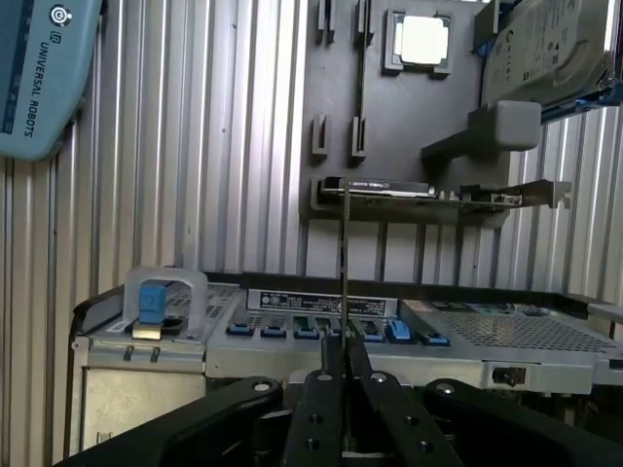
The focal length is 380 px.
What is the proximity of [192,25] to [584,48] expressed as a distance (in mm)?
320

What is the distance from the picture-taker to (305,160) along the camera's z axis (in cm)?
36.8

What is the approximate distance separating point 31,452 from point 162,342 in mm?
289

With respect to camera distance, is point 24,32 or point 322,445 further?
point 24,32

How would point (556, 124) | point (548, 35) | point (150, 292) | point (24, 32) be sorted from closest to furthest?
point (150, 292), point (548, 35), point (24, 32), point (556, 124)

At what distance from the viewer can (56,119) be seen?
1.048 ft

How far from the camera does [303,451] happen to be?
0.073 metres

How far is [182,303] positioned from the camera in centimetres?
27.5

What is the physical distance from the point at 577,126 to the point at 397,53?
20.7cm

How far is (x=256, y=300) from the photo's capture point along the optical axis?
361mm

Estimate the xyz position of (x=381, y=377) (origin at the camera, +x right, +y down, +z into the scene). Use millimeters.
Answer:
(20, 40, 110)

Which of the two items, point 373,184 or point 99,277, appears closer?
point 373,184

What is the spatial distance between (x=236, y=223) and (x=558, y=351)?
0.277 metres

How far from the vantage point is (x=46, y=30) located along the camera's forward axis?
0.311 m

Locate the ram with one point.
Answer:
(346, 262)

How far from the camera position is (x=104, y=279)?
364 mm

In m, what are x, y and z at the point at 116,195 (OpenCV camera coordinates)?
(-0.184, -0.041, 0.361)

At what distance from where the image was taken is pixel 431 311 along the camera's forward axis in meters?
0.329

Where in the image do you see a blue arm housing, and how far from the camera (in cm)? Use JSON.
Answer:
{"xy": [34, 73], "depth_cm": 31.3}
